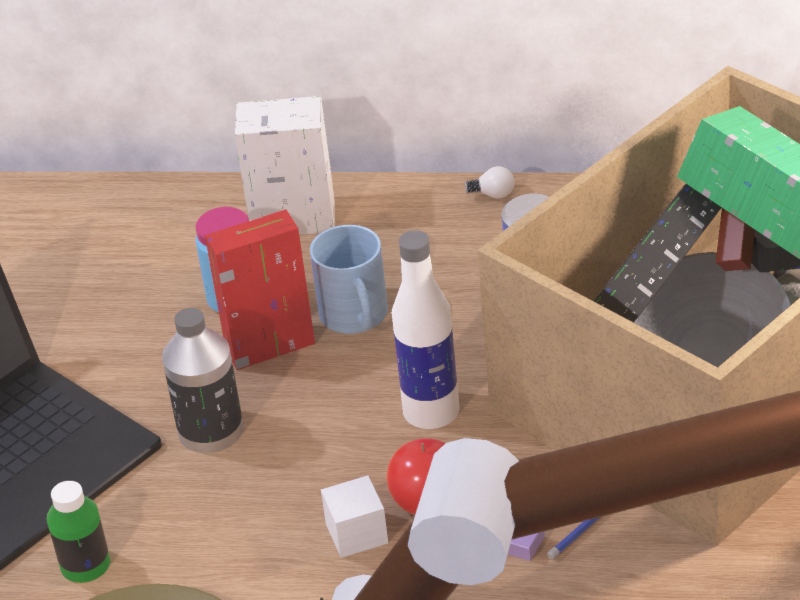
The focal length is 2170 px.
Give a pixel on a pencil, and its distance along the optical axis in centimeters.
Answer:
[570,538], 212.9 centimeters

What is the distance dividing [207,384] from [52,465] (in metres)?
0.193

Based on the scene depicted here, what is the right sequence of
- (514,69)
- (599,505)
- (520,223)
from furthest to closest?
(514,69), (520,223), (599,505)

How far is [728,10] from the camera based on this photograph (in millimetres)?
2469

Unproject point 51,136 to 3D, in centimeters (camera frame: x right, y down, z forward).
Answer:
(-43.3, -20.3, 270.0)

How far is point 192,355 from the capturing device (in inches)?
86.65

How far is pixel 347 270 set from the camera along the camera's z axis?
2.341m

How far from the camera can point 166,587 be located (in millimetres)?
2109

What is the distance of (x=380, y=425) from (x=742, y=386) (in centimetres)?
43.7

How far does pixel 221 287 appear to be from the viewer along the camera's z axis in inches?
90.23

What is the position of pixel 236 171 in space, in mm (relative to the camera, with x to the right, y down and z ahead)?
(-203, -160, 2703)

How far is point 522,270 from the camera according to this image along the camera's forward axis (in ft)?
6.937

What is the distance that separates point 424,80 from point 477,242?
21.8 centimetres

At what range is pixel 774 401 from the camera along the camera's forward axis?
186.2 cm

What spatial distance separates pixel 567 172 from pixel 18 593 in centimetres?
88.6

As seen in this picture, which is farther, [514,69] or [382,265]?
[514,69]

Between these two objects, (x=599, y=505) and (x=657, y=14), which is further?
(x=657, y=14)

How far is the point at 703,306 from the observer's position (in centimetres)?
230.2
